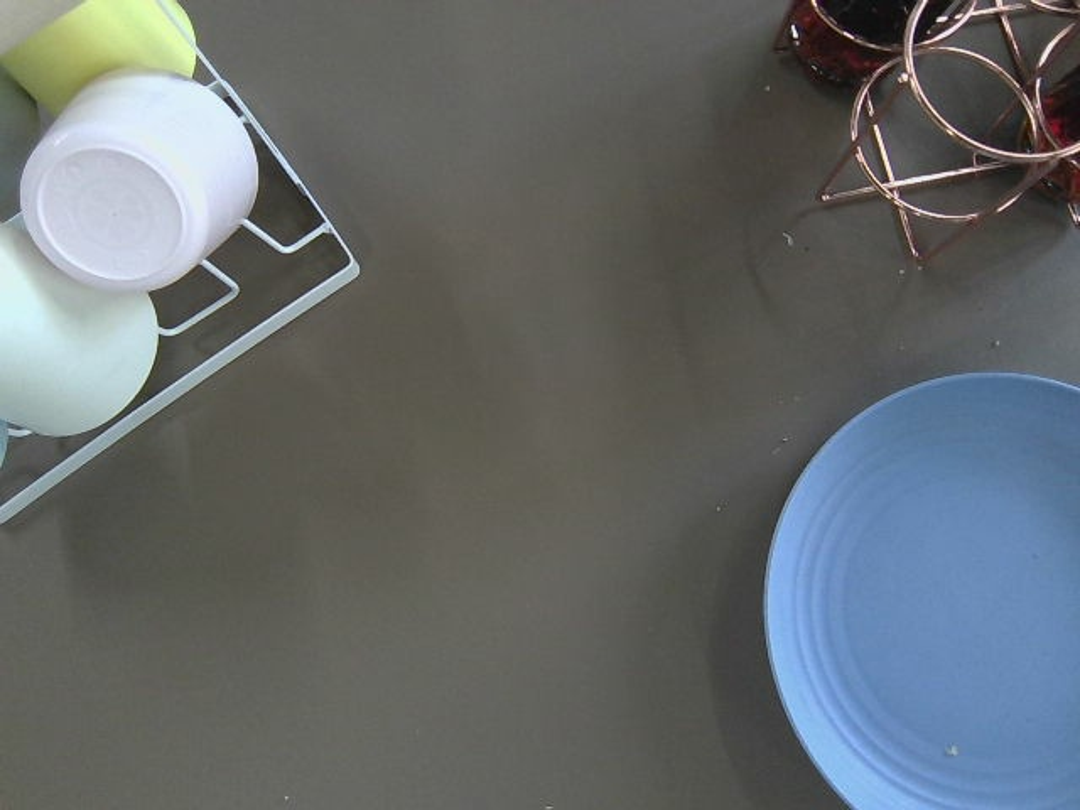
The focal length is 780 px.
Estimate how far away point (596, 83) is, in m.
0.429
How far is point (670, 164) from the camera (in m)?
0.421
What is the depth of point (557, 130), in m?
0.425
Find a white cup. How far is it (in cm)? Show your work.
Position in the image: (140, 178)
Edges: (64, 108), (208, 252)
Apparent size = √((208 − 64)² + (252 − 108)²) = 204 px
True size ≈ 6.7 cm
Depth = focal length × true size / apparent size = 780 × 6.7 / 204 = 25.6 cm
